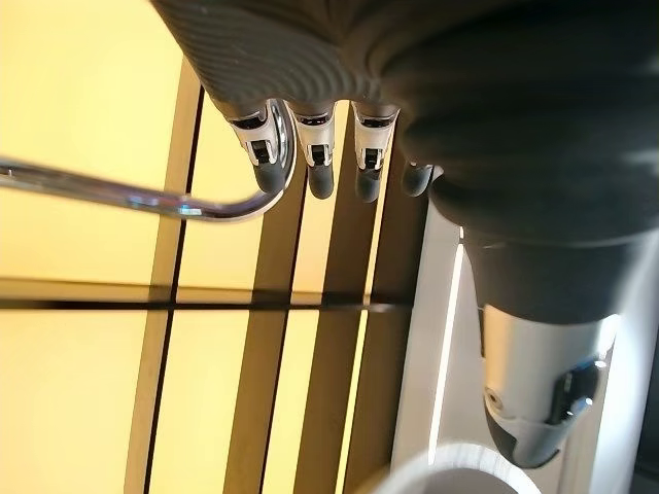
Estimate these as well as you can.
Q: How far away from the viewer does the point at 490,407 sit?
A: About 7 cm from the camera.
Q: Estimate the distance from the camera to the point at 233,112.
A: About 10 cm from the camera.
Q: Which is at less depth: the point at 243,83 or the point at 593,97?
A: The point at 593,97 is closest.
